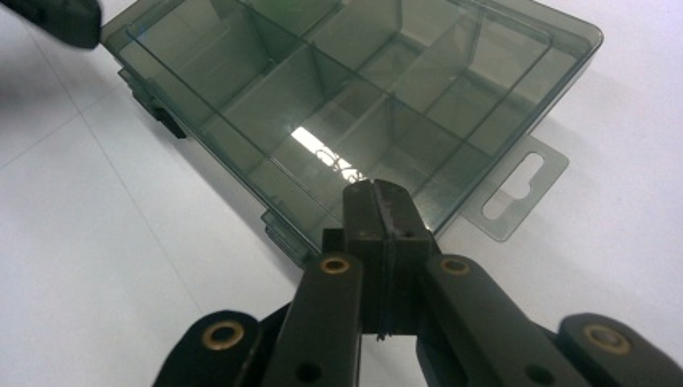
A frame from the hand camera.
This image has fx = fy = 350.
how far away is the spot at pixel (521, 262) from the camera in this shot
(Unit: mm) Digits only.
145
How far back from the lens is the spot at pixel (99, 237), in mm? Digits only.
187
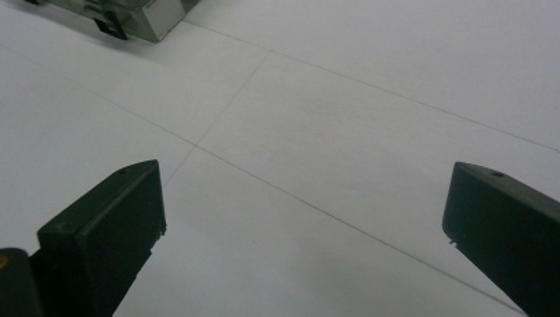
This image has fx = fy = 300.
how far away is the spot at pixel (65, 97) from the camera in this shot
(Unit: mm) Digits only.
222
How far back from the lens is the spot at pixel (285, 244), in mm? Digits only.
158
